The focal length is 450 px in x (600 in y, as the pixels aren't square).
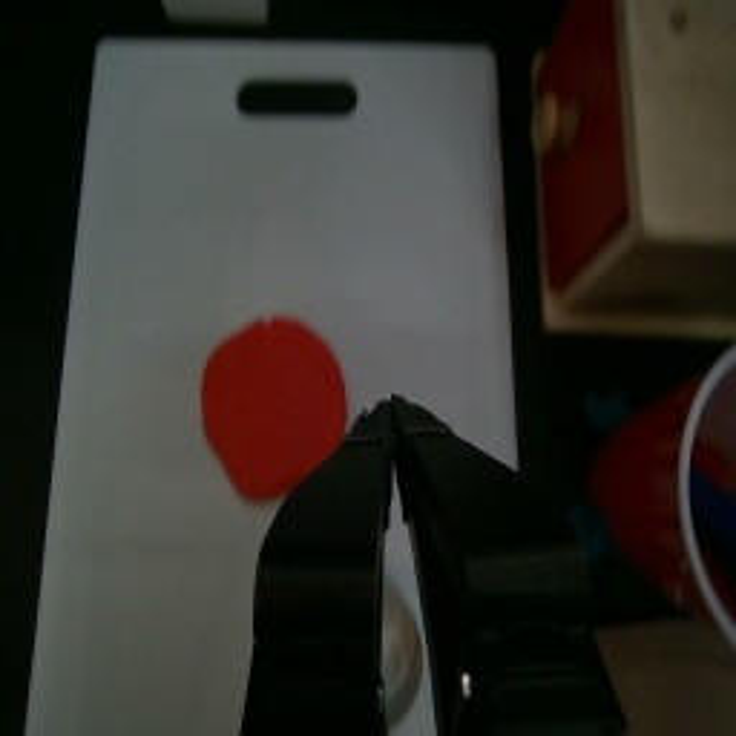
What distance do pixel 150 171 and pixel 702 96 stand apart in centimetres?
31.2

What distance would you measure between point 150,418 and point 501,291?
8.83 inches

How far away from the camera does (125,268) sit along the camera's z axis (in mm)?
285

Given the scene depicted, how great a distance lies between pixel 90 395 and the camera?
27.2 centimetres

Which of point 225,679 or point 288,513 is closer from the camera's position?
point 288,513

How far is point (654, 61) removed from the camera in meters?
0.209

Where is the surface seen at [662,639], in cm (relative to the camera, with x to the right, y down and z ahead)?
(16.8, 11.5, 25.1)

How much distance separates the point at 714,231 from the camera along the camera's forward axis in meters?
0.199

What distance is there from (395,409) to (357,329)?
0.152 metres

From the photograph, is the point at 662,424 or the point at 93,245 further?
the point at 93,245

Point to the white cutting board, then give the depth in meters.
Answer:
(173, 263), 0.286 meters

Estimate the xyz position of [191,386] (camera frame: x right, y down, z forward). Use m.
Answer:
(-0.106, 0.008, 0.273)

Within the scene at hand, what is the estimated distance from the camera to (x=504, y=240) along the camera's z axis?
291 millimetres

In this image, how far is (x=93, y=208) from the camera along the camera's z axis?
0.956ft

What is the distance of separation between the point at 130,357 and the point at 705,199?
0.312 meters

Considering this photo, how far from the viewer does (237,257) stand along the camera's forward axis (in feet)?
0.941

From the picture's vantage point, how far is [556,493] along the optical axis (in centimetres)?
26.5

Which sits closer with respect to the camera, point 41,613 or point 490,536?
point 490,536
